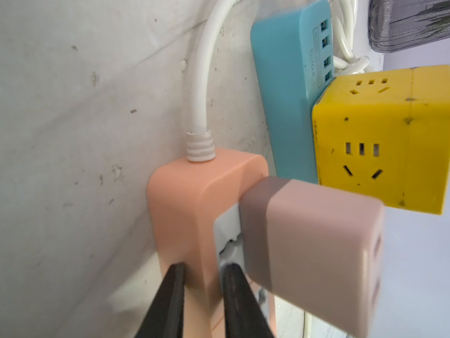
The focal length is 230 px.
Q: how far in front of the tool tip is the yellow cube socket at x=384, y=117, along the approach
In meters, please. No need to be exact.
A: 0.05 m
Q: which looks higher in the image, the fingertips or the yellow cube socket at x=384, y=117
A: the yellow cube socket at x=384, y=117
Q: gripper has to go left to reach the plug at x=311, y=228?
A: no
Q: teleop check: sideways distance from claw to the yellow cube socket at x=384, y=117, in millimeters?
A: right: 93 mm
